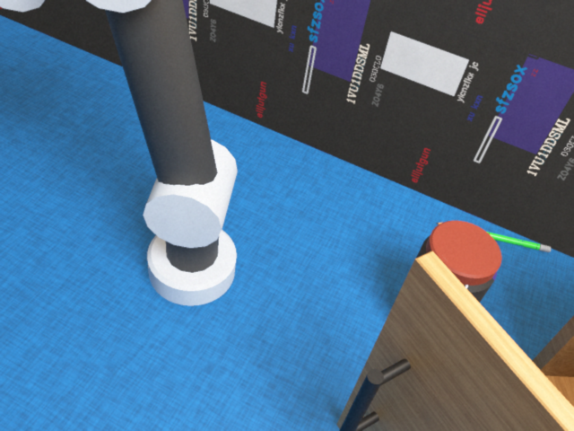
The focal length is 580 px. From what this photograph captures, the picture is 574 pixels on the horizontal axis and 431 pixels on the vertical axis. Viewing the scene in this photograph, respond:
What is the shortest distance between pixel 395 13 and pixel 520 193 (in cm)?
41.0

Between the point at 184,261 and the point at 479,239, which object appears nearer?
the point at 479,239

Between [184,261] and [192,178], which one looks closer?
[192,178]

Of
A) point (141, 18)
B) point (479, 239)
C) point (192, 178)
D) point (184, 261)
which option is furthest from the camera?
point (184, 261)

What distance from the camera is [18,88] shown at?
0.796m

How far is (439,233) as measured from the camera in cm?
53.8

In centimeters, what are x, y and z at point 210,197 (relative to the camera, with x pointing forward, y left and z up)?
(50.0, 6.6, 1.5)

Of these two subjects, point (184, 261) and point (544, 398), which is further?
point (184, 261)

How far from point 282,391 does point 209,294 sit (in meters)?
0.122

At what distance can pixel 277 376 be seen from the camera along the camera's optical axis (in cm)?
56.3

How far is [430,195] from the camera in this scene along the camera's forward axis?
119.4 centimetres

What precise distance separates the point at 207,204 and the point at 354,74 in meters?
0.675

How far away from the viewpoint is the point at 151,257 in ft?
1.951

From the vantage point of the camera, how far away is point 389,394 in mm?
429

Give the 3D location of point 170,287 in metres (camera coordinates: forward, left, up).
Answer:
(0.580, 0.116, -0.072)

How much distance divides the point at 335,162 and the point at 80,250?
34.2 centimetres

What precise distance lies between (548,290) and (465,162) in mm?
470

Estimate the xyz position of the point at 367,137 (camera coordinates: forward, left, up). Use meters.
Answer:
(1.172, -0.162, 0.156)

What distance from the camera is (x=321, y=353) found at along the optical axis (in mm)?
585

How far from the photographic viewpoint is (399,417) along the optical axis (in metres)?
0.428

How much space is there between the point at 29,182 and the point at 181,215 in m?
0.281

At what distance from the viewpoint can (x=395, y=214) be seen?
72.7 centimetres

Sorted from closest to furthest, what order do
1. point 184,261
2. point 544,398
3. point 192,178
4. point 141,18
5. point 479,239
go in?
point 544,398 < point 141,18 < point 192,178 < point 479,239 < point 184,261
